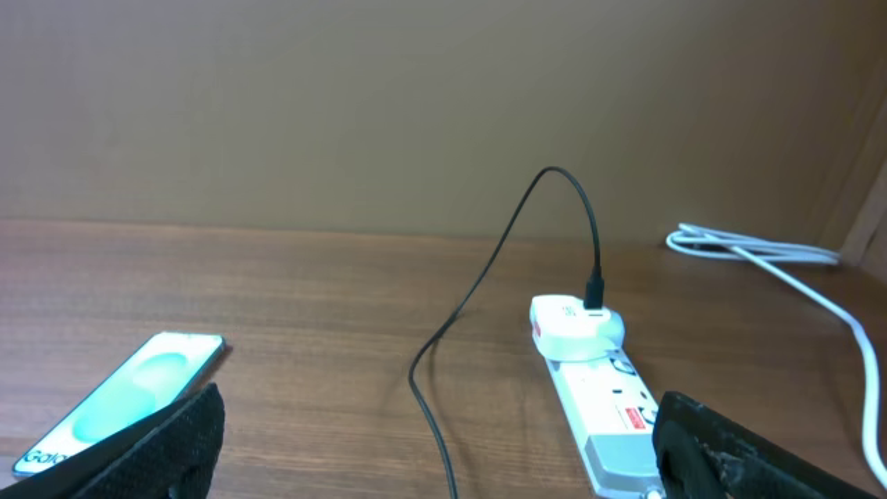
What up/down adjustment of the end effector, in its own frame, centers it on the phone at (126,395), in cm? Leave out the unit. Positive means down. 17.1
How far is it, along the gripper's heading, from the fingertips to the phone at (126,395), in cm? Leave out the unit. 18.8
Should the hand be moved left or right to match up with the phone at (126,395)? left
